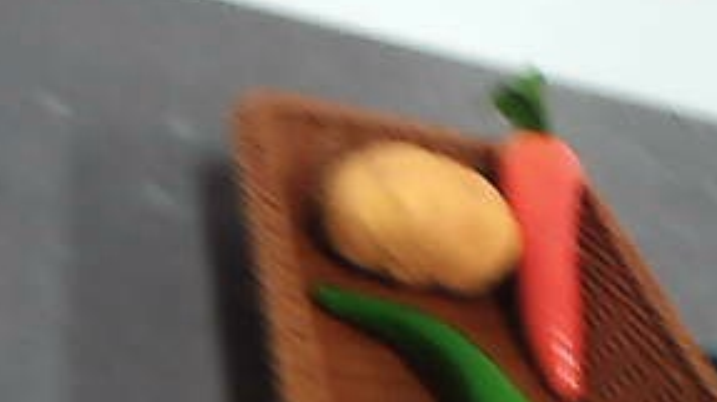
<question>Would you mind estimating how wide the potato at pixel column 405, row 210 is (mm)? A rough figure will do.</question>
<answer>about 60 mm</answer>
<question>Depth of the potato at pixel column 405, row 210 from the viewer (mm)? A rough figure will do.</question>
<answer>about 497 mm</answer>
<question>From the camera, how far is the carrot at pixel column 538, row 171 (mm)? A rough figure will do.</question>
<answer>about 544 mm</answer>
